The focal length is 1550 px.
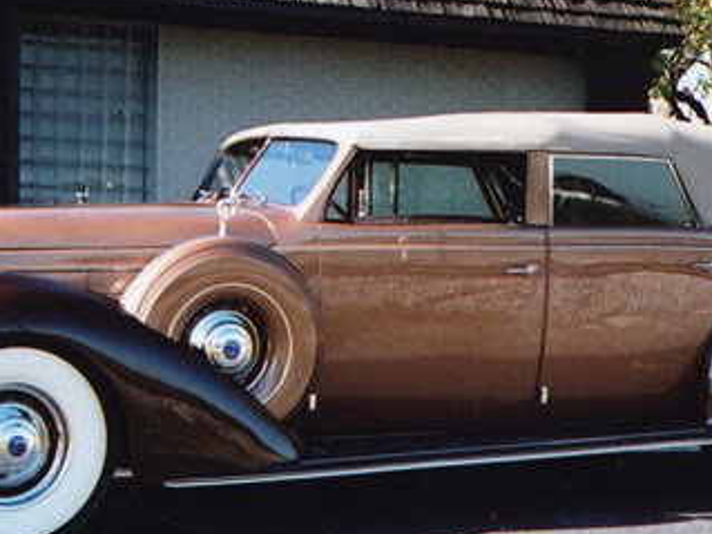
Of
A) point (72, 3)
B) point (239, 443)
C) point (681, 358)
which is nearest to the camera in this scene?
point (239, 443)

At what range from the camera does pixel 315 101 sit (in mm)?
13525

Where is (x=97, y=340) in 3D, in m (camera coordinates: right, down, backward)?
(-0.98, 0.28, -5.88)

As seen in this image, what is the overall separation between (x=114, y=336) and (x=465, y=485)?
2534 mm

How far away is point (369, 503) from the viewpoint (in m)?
7.31

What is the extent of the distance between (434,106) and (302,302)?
25.7ft

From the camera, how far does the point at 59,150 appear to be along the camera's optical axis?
1267 cm

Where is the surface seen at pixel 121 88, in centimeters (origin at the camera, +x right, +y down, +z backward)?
(-195, -148, -1291)

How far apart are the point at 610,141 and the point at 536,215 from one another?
0.57 metres

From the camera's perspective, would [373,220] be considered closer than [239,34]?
Yes

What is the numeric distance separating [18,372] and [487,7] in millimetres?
8113

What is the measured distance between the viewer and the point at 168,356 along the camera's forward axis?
6028 millimetres

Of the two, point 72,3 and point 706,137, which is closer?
point 706,137

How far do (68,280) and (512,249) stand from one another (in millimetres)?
1974

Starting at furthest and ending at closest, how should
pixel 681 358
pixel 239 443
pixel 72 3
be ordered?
pixel 72 3 > pixel 681 358 > pixel 239 443

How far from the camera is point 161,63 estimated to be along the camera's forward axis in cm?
1291

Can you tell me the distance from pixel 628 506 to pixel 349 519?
4.36 ft

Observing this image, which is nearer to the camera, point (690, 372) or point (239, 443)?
point (239, 443)

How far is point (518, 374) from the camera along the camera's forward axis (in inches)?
276

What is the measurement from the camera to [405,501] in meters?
7.37

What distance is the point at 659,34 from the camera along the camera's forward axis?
13.9 metres

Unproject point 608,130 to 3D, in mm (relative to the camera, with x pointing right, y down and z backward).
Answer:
(1195, -645, -7355)

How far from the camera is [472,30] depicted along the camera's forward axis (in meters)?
13.2
